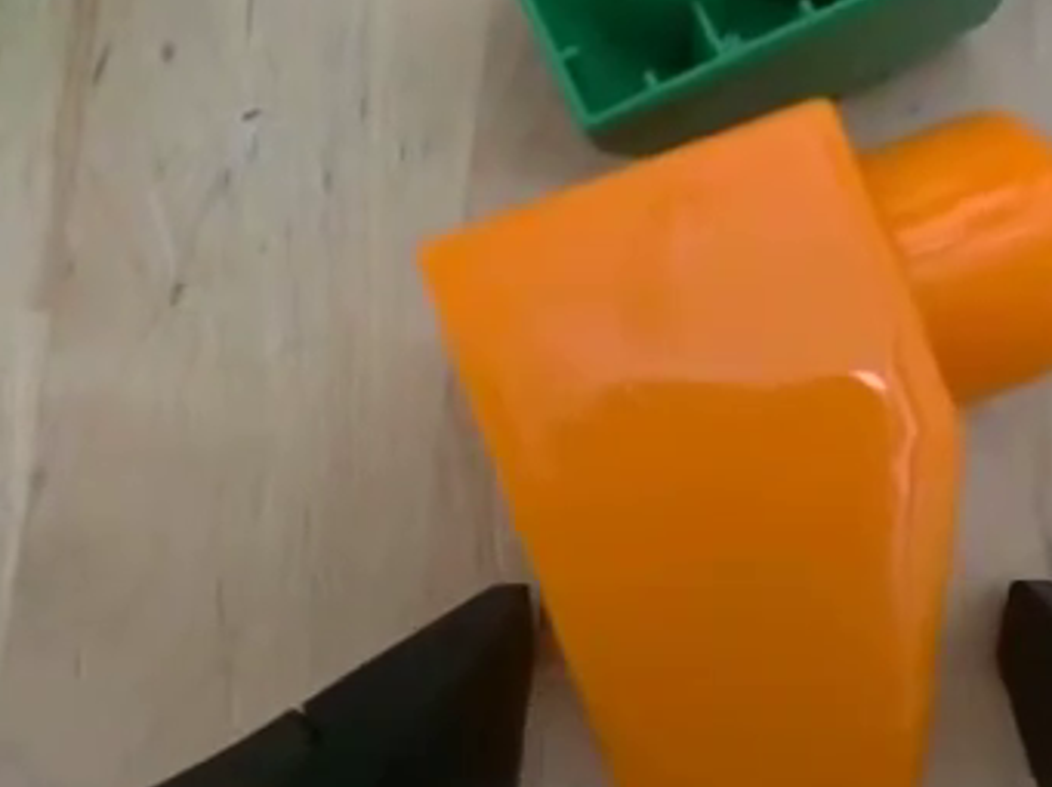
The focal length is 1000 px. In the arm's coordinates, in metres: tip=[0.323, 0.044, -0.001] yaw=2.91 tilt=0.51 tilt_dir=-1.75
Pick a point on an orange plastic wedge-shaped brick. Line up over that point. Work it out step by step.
Orange plastic wedge-shaped brick: at (741, 492)
Where the gripper would land: (765, 619)
Gap right in the image ≈ -0.004 m
Gap up in the image ≈ 0.011 m
Image right, in the arm's axes = (cos(yaw), sin(yaw)) = (cos(2.91), sin(2.91)) = (-0.973, 0.230)
Image up, in the arm's axes = (-sin(yaw), cos(yaw)) = (-0.230, -0.973)
Move = gap right · image right + gap up · image up = -0.004 · (-0.973, 0.230) + 0.011 · (-0.230, -0.973) = (0.001, -0.012) m
New position = tip + move = (0.323, 0.044) + (0.001, -0.012) = (0.324, 0.032) m
Distance to move = √(0.001² + (-0.012)²) = 0.012 m
Lined up to begin with (within 0.02 m)? 0.012 < 0.02, so yes
